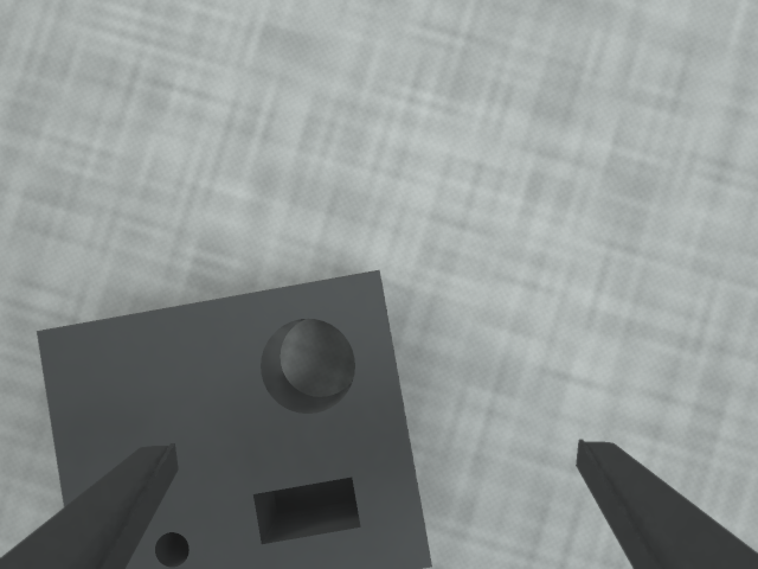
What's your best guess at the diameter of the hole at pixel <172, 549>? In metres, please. about 0.010 m
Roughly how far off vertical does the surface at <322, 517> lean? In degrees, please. about 0°
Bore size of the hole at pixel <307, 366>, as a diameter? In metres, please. about 0.027 m
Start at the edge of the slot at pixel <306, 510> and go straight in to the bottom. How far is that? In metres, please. about 0.024 m
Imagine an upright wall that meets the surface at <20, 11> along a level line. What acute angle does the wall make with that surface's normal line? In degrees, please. about 0°
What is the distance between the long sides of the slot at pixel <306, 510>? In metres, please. about 0.014 m
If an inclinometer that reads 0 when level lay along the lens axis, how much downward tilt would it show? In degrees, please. about 88°
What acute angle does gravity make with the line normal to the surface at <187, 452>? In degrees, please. about 0°
